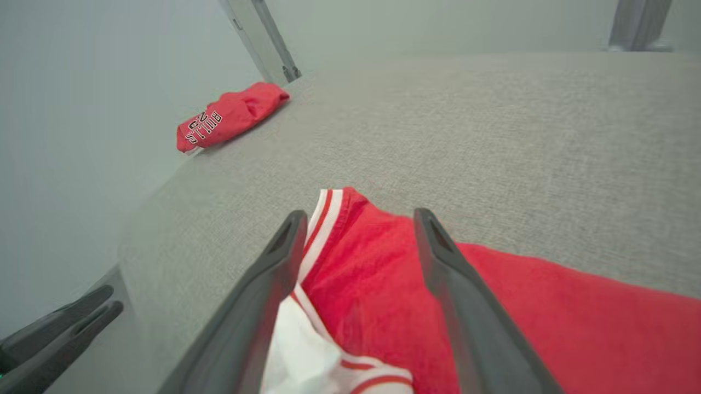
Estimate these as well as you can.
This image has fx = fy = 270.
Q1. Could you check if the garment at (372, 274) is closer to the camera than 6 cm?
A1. no

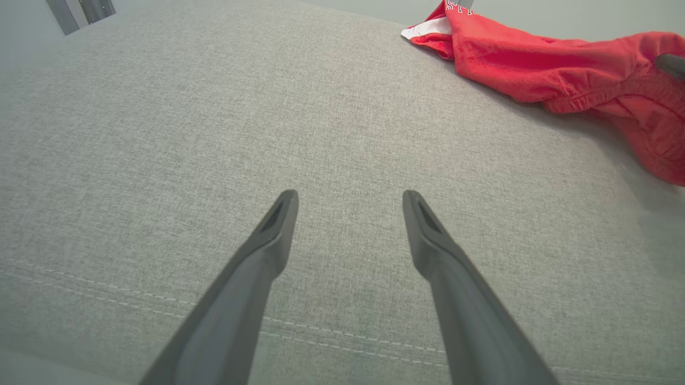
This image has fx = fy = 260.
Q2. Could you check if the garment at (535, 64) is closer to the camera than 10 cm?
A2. no

